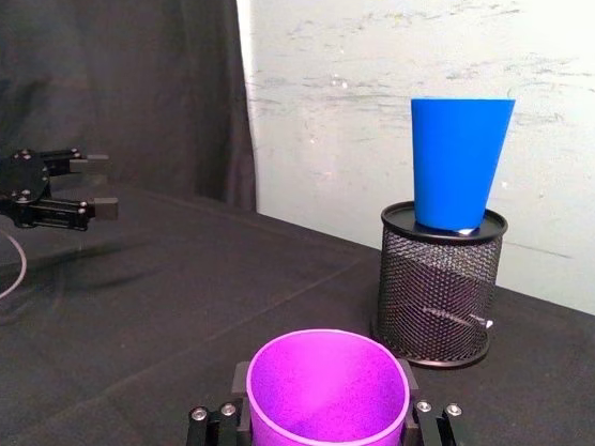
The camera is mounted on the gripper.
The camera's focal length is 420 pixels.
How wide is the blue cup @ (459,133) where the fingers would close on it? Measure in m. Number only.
0.050
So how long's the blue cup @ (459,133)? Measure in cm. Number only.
8.3
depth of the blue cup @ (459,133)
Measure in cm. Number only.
25.0
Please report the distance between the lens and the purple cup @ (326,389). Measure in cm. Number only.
16.8
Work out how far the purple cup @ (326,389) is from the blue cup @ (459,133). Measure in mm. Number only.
172
